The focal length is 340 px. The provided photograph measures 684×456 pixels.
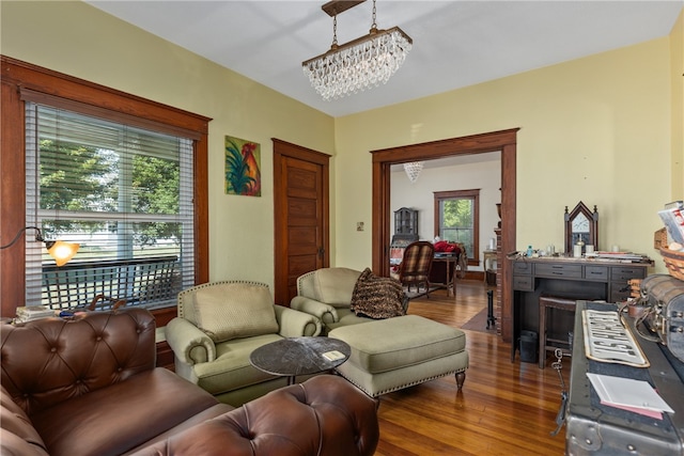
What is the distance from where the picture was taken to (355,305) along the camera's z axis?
11.5 ft

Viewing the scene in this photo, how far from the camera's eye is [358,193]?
5031 millimetres

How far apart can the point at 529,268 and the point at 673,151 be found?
1.56m

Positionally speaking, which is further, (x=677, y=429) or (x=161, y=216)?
(x=161, y=216)

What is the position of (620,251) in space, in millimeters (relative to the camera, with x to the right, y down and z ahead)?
(2656, 224, 3256)

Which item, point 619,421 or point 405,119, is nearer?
point 619,421

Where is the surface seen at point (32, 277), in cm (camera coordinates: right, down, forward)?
(-217, 34, 239)

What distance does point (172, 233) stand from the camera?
324cm

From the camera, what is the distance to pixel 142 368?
78.8 inches

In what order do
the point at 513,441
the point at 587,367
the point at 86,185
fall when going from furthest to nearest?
the point at 86,185
the point at 513,441
the point at 587,367

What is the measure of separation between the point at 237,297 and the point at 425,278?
4253 millimetres

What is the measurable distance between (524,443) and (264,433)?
6.24ft

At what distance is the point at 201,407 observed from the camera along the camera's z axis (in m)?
1.64

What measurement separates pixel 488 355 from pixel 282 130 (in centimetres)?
348

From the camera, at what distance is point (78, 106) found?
2.58 metres

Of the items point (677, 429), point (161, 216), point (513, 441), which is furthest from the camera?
point (161, 216)

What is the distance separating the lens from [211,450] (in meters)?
0.74

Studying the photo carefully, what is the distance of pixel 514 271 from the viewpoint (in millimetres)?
3377

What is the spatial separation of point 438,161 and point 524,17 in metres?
5.67

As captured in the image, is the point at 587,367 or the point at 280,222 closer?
the point at 587,367

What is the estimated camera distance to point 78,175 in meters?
2.61

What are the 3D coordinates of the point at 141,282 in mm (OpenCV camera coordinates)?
(-1764, 480, 3004)

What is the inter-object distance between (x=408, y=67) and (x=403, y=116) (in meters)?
1.00
